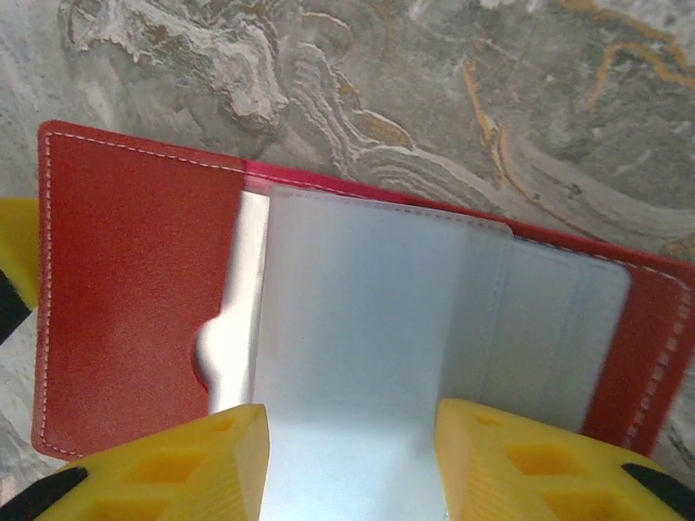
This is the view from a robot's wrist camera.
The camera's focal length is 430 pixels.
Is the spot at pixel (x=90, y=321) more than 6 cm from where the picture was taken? Yep
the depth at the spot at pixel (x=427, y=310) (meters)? 0.091
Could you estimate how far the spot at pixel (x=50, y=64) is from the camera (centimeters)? 15.5
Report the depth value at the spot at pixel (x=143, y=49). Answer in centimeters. 13.1
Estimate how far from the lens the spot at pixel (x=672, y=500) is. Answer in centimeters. 5.5
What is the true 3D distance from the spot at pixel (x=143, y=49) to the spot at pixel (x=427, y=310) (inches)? 4.7
